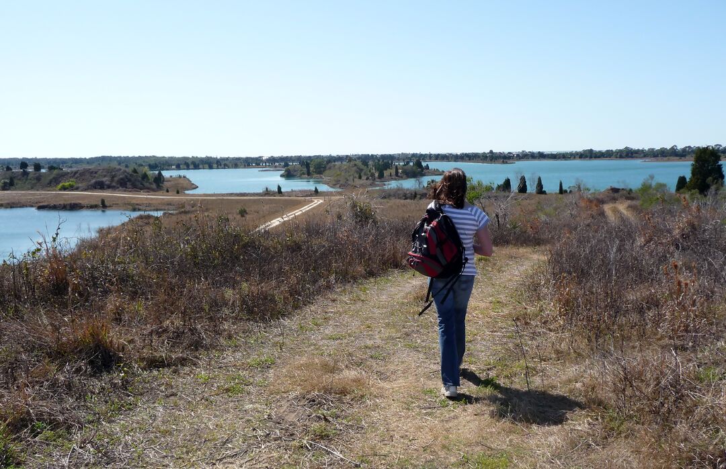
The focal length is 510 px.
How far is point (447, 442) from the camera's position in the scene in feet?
10.7

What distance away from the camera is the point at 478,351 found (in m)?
5.07

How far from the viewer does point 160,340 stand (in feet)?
16.6

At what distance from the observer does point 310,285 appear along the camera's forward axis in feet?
24.7

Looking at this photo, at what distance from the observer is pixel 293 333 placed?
5816 mm

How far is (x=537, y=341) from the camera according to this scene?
5.23m

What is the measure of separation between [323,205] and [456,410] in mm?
37846

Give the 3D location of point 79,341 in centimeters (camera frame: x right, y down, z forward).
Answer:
(-253, 96, 459)

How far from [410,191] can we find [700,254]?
4622 centimetres

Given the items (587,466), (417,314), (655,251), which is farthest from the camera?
(655,251)

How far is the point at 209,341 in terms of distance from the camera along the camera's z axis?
5.29 meters

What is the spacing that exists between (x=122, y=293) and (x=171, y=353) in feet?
6.18

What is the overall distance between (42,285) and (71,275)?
337mm

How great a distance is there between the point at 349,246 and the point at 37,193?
7720 cm

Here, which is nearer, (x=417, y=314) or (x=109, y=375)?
(x=109, y=375)

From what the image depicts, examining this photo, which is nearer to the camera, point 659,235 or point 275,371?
point 275,371

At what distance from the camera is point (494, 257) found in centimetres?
1092

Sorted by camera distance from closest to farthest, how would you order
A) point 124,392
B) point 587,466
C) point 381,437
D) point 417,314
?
point 587,466, point 381,437, point 124,392, point 417,314

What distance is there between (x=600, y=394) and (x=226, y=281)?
205 inches

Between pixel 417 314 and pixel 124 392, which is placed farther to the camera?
pixel 417 314

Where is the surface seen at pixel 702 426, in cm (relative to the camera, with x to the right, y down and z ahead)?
(187, 106, 284)

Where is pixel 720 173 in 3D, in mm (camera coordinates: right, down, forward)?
(26090, -4483, 37469)

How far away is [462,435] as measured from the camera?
3.33 metres
